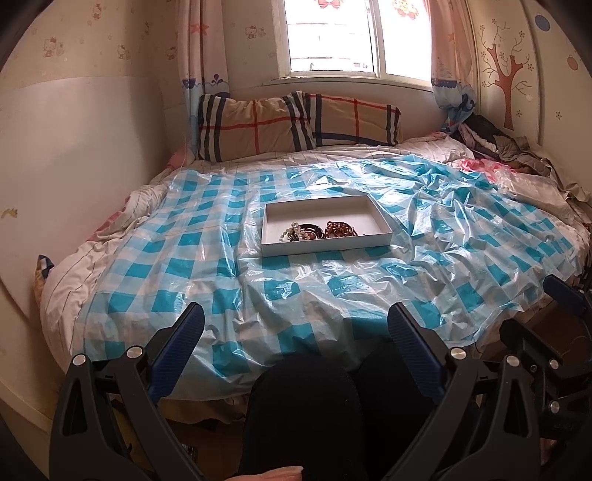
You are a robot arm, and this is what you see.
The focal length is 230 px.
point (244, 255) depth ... 48.3 cm
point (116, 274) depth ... 39.9 cm
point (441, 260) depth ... 39.9 cm
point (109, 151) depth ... 69.2 cm
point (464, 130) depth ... 108.1 cm
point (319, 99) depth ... 111.5 cm
